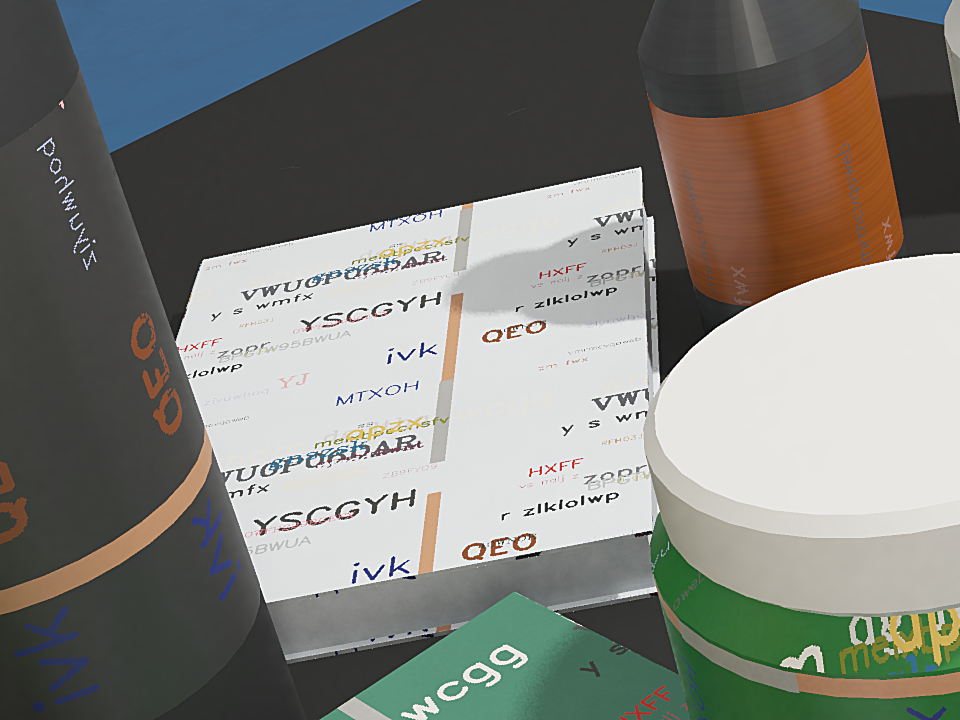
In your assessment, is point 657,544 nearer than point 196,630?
Yes

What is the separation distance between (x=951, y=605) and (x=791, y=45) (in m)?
0.28

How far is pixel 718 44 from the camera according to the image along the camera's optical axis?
556mm

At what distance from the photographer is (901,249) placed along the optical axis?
0.59 m

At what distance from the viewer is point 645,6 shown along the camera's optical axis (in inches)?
32.29

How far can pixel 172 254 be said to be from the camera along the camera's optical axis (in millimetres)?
737

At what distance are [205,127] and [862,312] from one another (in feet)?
1.68

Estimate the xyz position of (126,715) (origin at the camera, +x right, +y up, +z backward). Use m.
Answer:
(-0.063, -0.064, -0.446)

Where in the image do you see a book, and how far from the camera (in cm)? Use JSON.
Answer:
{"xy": [437, 412], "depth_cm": 57.5}

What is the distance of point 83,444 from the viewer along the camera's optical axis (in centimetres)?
42.6

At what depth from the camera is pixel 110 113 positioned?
10.029 ft

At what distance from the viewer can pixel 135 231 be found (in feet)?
1.46

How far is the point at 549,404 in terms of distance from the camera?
56.5 cm

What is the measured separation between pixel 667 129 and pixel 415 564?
0.12 metres

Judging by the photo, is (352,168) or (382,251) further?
(352,168)

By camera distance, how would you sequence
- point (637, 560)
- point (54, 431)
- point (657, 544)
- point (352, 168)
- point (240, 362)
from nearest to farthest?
point (657, 544) < point (54, 431) < point (637, 560) < point (240, 362) < point (352, 168)

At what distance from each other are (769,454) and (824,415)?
0.034 feet

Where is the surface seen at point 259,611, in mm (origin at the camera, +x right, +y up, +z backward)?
(-42, -48, -474)
